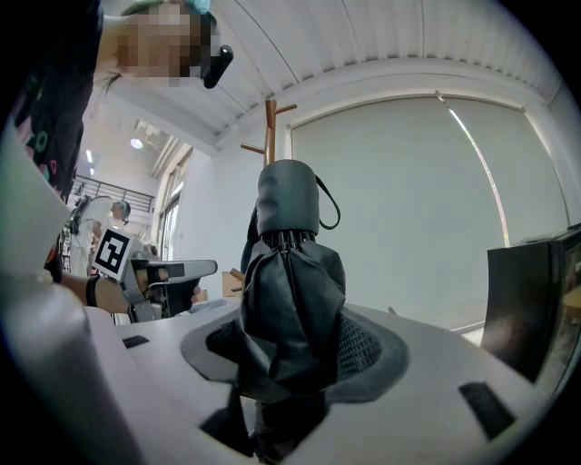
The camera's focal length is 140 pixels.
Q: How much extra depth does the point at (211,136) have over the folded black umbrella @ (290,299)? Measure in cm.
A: 160.9cm.
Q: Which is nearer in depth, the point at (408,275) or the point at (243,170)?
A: The point at (408,275).
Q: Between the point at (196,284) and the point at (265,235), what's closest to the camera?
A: The point at (265,235).
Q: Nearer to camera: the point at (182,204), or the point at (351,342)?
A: The point at (351,342).
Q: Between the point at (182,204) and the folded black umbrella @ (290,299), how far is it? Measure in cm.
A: 314.1cm.
